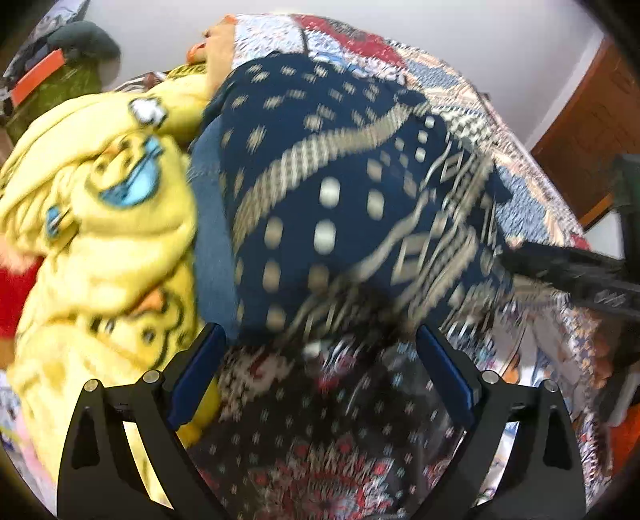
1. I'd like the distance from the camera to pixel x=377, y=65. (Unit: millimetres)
332 mm
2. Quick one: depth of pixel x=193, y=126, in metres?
0.189 m
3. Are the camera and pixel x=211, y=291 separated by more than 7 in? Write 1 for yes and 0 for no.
0
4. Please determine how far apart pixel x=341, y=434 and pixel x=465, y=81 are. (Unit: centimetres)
63.3 cm
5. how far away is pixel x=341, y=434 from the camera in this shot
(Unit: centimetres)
13.3 cm
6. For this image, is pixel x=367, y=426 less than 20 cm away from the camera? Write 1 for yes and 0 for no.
1
